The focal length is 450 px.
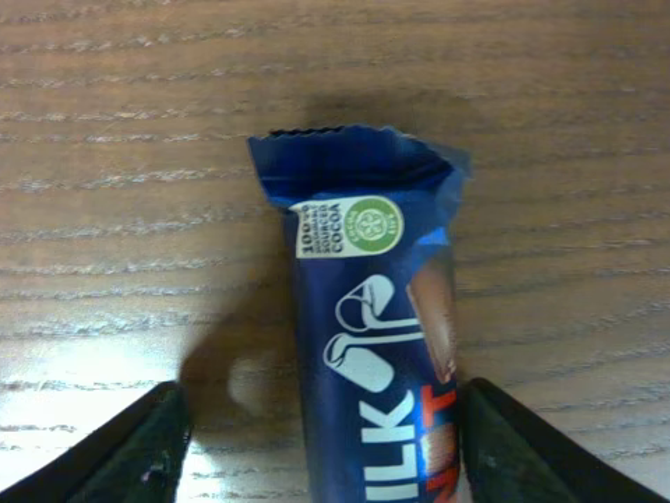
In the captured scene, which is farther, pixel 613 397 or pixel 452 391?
pixel 613 397

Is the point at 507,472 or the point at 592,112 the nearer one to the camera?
the point at 507,472

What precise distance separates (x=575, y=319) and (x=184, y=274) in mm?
86

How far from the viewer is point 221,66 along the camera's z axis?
0.094m

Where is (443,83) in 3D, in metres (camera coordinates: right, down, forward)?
(0.022, -0.035, 0.095)

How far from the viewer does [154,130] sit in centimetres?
9.5

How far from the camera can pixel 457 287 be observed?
0.323 feet

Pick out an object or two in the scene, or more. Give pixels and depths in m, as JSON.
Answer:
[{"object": "blue chocolate bar", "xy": [371, 350], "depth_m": 0.077}]

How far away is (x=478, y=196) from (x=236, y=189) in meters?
0.051

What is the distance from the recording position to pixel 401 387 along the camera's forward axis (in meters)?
0.078

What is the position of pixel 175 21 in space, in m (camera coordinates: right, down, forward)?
(-0.033, -0.048, 0.092)

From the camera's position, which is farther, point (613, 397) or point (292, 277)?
point (613, 397)

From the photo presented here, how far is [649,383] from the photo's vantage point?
0.103m

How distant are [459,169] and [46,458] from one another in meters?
0.108

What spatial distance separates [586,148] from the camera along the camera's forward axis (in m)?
0.096

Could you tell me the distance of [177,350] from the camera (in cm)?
9.9

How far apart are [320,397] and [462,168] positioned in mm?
47

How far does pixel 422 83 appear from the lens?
3.72 inches
